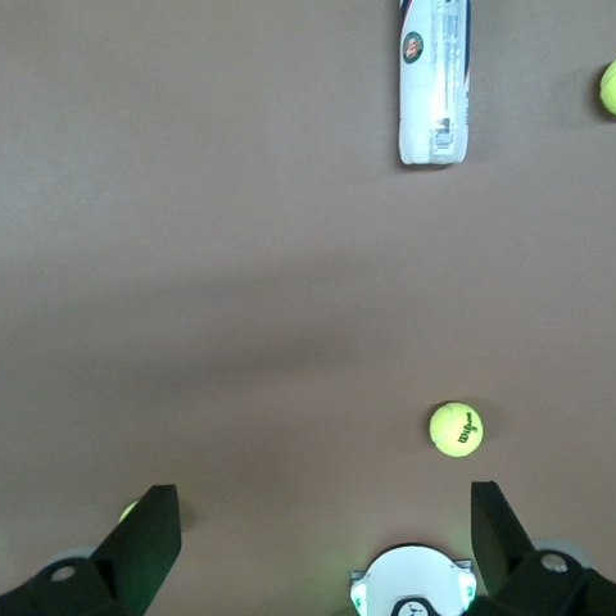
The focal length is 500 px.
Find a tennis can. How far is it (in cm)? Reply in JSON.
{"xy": [433, 80], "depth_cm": 52.2}
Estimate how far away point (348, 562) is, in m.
0.756
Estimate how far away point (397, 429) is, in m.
0.694
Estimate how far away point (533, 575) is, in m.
0.101
